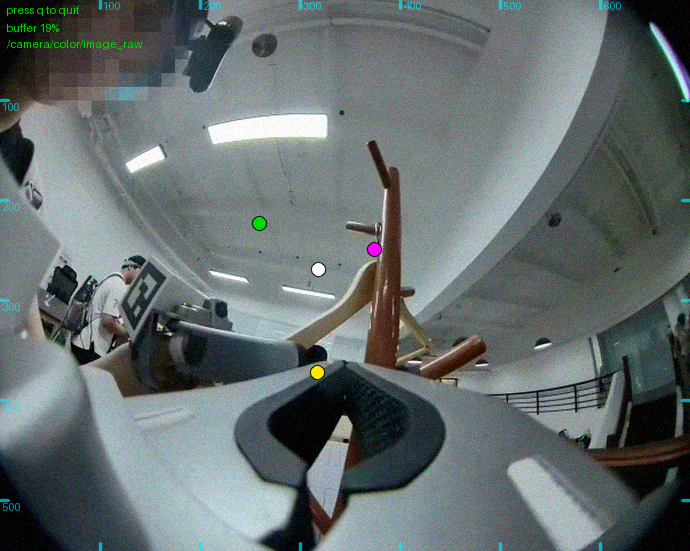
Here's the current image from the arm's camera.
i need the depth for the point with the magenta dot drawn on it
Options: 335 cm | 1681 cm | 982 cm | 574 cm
335 cm
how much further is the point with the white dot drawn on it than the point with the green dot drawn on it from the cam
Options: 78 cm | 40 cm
78 cm
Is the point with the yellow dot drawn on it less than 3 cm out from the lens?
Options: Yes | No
No
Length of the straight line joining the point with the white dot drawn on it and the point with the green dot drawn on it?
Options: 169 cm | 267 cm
169 cm
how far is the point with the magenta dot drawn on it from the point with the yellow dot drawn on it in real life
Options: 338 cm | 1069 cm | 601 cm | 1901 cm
338 cm
